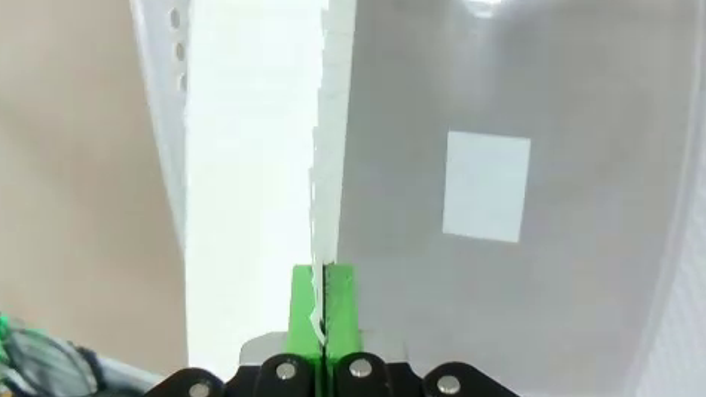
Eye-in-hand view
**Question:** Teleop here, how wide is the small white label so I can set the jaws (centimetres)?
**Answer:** 3.6 cm

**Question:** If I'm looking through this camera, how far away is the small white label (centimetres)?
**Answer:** 22.9 cm

